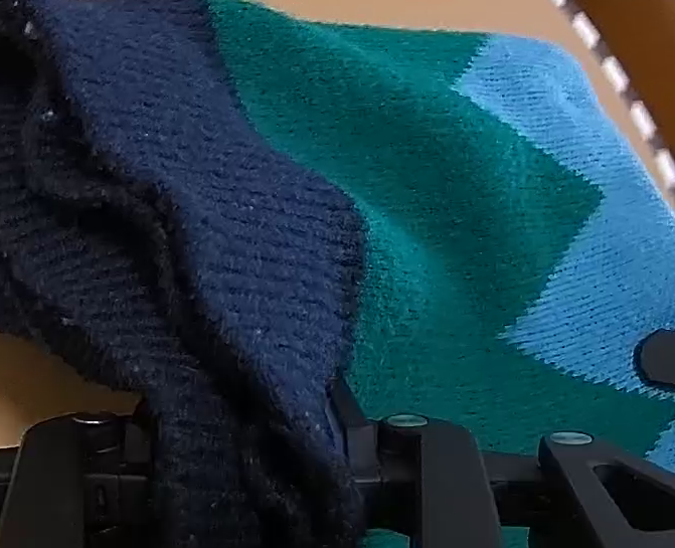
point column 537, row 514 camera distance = 0.096 meters
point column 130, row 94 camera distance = 0.118 meters
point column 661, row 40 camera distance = 1.296 meters
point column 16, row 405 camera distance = 0.201 meters
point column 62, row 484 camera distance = 0.084 meters
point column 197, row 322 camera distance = 0.109 meters
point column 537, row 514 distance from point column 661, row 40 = 1.413 meters
